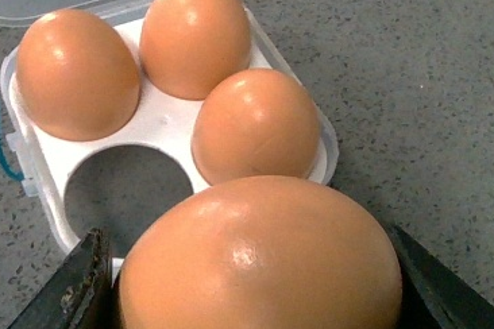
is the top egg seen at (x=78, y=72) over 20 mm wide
yes
